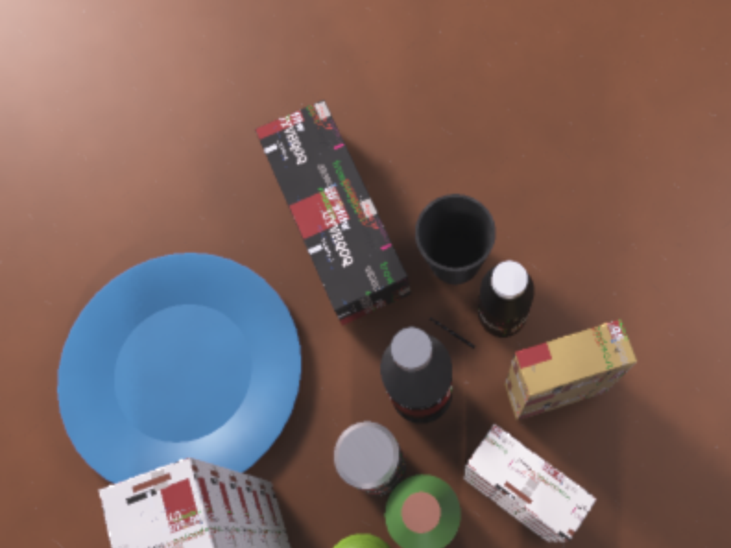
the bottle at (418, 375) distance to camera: 760 millimetres.
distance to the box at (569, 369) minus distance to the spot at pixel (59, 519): -182 millimetres.
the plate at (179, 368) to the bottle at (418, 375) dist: 308 millimetres.
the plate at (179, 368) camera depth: 975 millimetres.
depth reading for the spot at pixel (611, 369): 769 millimetres.
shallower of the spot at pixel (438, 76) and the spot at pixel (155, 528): The spot at pixel (155, 528).
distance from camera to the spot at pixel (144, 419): 965 millimetres.
